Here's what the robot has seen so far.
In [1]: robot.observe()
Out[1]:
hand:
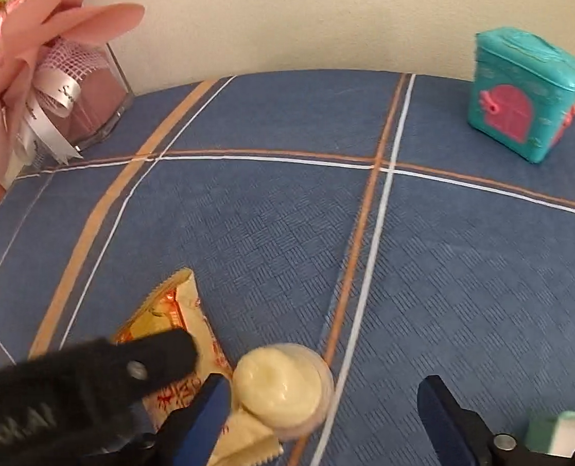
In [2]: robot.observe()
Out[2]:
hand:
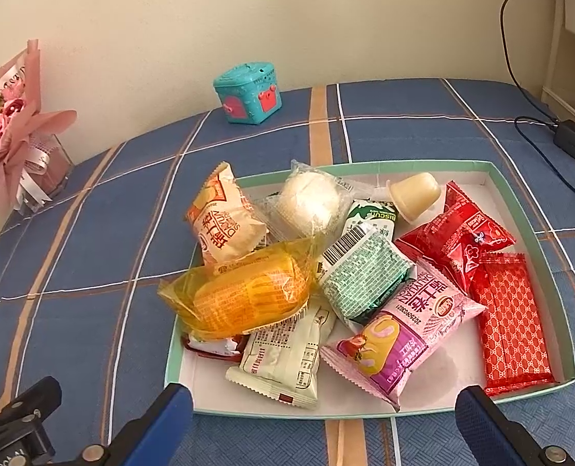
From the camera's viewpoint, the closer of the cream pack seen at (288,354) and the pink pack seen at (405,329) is the pink pack.
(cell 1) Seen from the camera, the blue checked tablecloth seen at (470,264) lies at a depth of 14.8 cm.
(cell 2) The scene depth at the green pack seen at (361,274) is 20.8 cm.
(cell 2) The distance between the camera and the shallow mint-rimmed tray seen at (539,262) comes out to 19.5 cm.
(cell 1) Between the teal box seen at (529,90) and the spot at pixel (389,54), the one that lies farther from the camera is the spot at pixel (389,54).
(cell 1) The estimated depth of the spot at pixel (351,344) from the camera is 14.2 cm.
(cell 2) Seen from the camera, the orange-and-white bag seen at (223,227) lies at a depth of 22.8 cm.
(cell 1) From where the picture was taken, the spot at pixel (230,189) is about 21.9 cm away.
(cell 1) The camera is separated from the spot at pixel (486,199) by 17.0 cm.
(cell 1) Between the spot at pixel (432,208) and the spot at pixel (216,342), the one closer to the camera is the spot at pixel (216,342).
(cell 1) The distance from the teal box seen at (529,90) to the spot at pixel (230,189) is 21.7 cm.
